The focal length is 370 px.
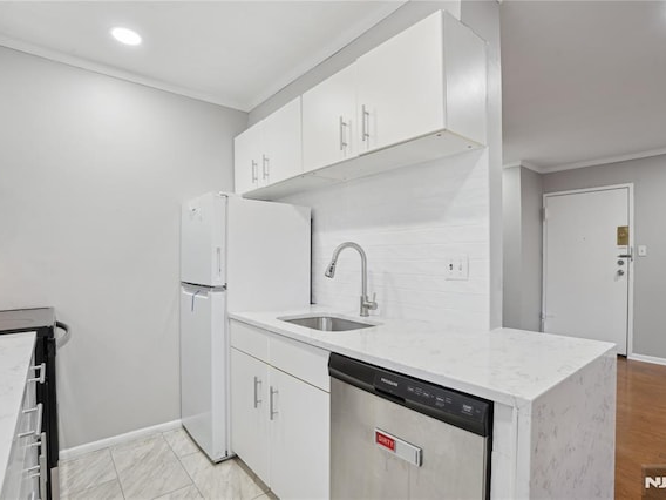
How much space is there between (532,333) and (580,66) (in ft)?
6.38

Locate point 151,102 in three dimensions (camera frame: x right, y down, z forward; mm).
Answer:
(-1261, -1026, 2592)

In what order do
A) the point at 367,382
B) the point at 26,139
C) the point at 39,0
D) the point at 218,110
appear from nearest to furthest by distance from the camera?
the point at 367,382 < the point at 39,0 < the point at 26,139 < the point at 218,110

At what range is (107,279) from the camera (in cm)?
241

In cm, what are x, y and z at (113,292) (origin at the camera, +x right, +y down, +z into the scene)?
(-143, 28, 242)

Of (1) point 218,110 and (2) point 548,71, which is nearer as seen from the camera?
(2) point 548,71

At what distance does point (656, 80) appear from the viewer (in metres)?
2.54

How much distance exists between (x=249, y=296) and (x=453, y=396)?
5.02ft

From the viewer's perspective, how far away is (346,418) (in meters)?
1.32

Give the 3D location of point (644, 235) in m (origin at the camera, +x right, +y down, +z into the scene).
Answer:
(3.59, -0.17, 4.16)

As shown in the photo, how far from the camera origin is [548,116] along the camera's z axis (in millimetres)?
3230

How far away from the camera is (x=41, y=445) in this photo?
1.26 meters

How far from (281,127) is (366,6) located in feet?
2.61

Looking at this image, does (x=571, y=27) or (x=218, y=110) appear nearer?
(x=571, y=27)

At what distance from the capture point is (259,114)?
2.92 m

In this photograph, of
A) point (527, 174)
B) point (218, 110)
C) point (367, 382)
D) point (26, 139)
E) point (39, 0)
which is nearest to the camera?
point (367, 382)

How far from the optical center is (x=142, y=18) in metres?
1.96

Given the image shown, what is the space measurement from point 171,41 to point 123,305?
166 cm

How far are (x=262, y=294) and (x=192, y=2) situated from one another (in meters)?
1.58

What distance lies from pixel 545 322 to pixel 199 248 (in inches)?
186

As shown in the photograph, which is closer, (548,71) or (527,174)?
(548,71)

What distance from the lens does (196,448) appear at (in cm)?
233

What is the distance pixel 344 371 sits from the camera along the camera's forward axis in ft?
4.32
